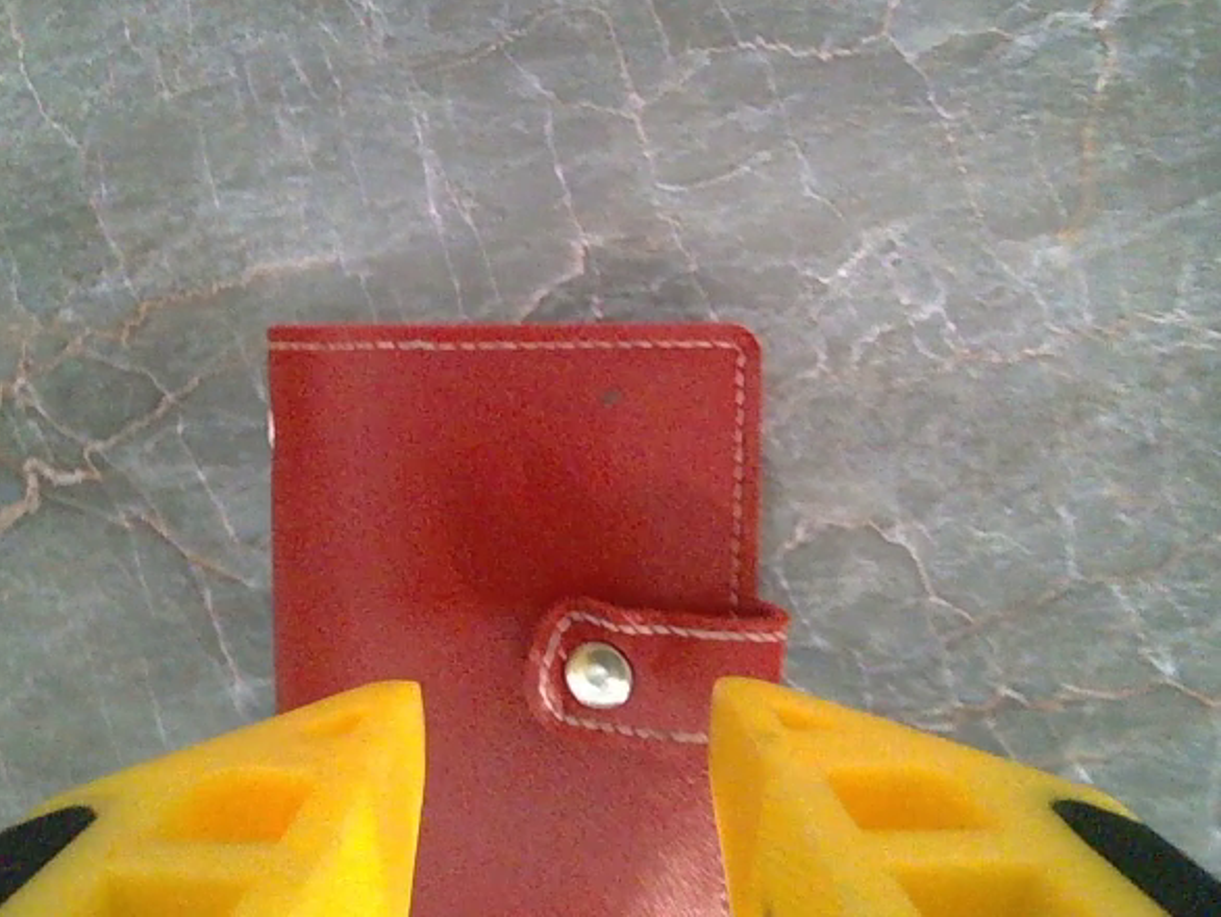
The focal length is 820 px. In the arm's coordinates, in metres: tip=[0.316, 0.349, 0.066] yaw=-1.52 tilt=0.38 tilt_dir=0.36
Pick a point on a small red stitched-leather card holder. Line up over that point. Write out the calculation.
Small red stitched-leather card holder: pixel (501, 499)
Where the gripper would land: (593, 607)
Error right in the image ≈ -0.015 m
Error up in the image ≈ 0.017 m
Image right, in the arm's axes = (cos(yaw), sin(yaw)) = (cos(-1.52), sin(-1.52)) = (0.051, -0.999)
Image up, in the arm's axes = (-sin(yaw), cos(yaw)) = (0.999, 0.051)
Move = error right * image right + error up * image up = -0.015 * (0.051, -0.999) + 0.017 * (0.999, 0.051) = (0.016, 0.016) m
Target = tip + move = (0.316, 0.349) + (0.016, 0.016) = (0.332, 0.365) m
Distance to move = sqrt(0.016^2 + 0.016^2) = 0.023 m
Lined up before the move (within 0.02 m)? 0.023 >= 0.02, so no
